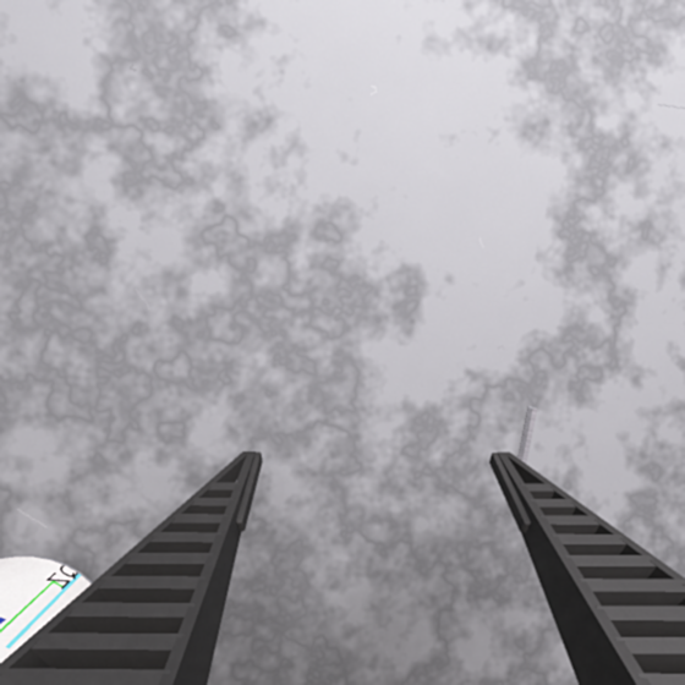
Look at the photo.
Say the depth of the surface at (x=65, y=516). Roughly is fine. Somewhere near 15 cm.
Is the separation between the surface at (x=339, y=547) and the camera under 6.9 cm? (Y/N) N
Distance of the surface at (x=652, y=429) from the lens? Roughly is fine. I'd estimate 16 cm.
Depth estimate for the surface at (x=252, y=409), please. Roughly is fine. 15 cm.
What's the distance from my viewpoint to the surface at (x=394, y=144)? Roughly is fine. About 15 cm from the camera.
